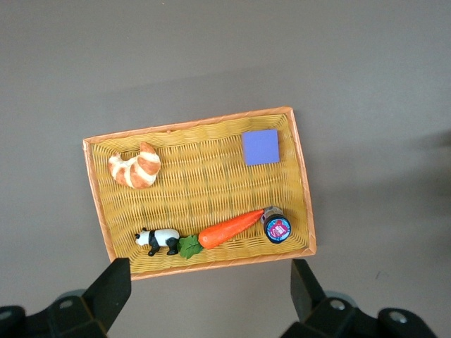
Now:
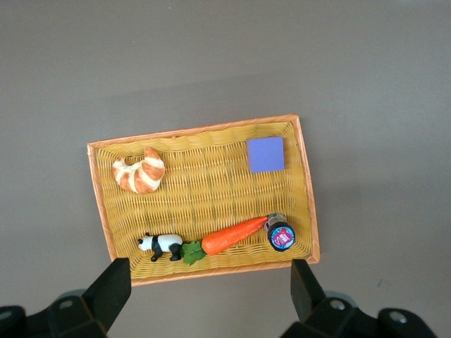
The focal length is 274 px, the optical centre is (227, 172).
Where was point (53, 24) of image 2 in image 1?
[48, 22]
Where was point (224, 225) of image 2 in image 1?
[221, 219]
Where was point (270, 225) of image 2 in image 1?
[266, 218]
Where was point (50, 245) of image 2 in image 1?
[48, 241]
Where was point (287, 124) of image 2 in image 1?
[281, 116]
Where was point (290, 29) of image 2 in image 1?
[283, 22]
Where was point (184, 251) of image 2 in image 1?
[181, 245]
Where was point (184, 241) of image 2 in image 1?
[181, 236]
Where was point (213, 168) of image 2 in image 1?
[208, 162]
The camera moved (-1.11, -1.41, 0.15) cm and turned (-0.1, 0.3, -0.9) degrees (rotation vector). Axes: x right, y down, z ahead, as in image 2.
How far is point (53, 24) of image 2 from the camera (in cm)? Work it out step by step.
In image 1: (48, 22)
Lens distortion: small
With the camera's turn undone = (48, 22) rotated by (0.1, -0.3, 0.9) degrees = (48, 18)
Shift in y = 18 − 24 = -6 px, too small to triangulate
Depth by eye ≈ 53.7 cm
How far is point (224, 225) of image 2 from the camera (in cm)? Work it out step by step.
In image 1: (221, 219)
Lens distortion: small
With the camera's turn undone = (221, 219) rotated by (0.1, -0.3, 0.9) degrees = (219, 218)
Shift in y = 218 − 225 = -7 px, too small to triangulate
Depth by eye ≈ 56.8 cm
